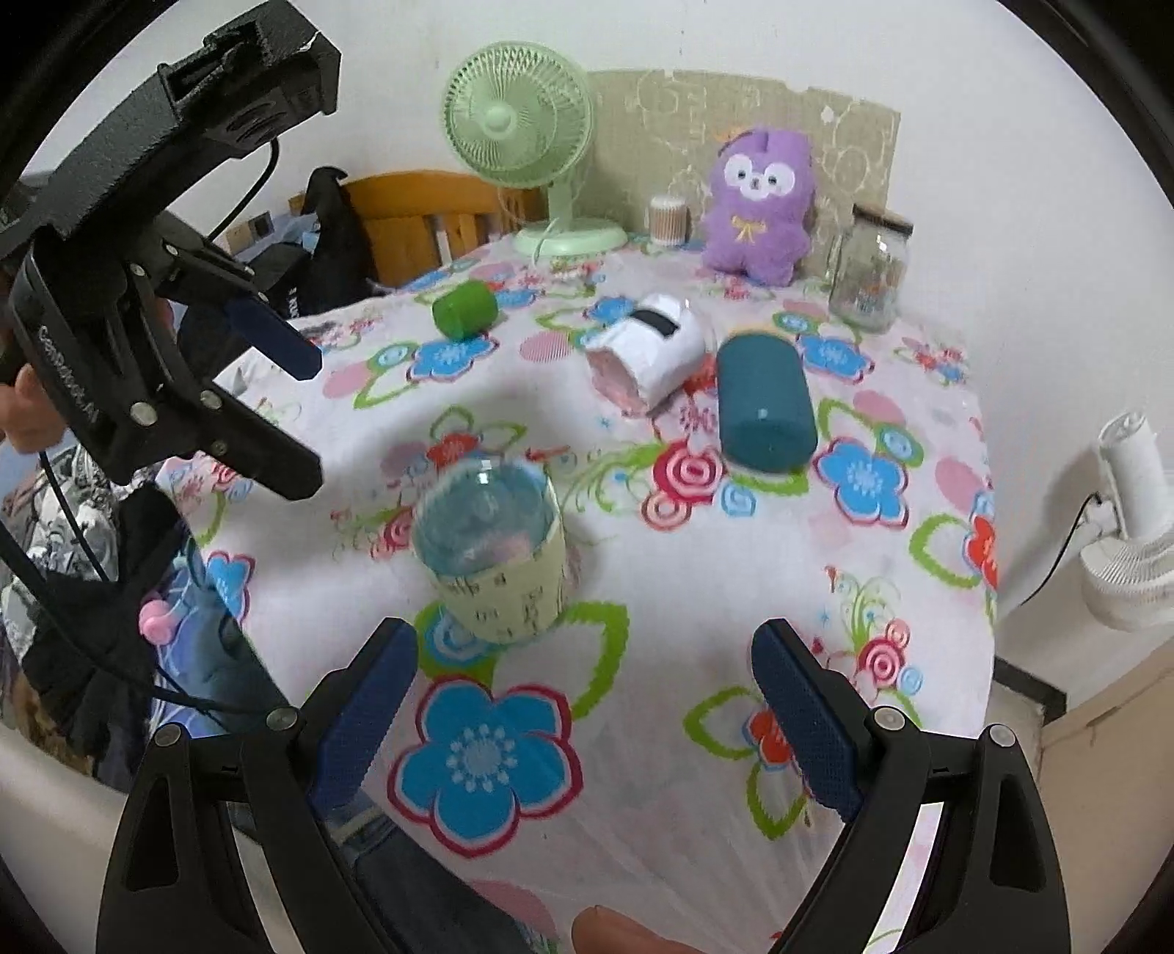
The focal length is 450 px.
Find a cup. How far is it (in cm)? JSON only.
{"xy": [489, 547], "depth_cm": 17.5}
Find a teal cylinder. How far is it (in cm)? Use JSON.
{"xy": [763, 408], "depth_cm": 25.3}
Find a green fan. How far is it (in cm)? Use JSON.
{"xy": [521, 118], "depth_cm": 39.1}
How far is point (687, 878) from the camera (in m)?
0.137
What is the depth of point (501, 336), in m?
0.418
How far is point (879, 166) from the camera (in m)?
0.362
